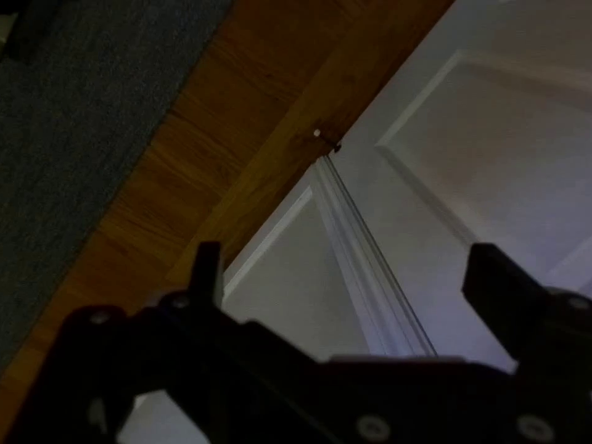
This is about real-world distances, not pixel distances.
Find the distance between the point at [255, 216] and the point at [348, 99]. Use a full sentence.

Going straight from the point at [255, 216] to the point at [348, 99] covers 40.8 cm.

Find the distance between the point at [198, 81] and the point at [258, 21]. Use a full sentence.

Going straight from the point at [198, 81] to the point at [258, 21] covers 20.1 cm.

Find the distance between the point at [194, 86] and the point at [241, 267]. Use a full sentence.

Going straight from the point at [194, 86] to the point at [241, 267] covers 50.0 cm.

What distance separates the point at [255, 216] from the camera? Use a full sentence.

From the lens, the point at [255, 216] is about 129.4 cm away.

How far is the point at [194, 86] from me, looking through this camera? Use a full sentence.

In this image, the depth of the point at [194, 86] is roughly 111.7 cm.

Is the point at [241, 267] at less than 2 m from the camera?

yes

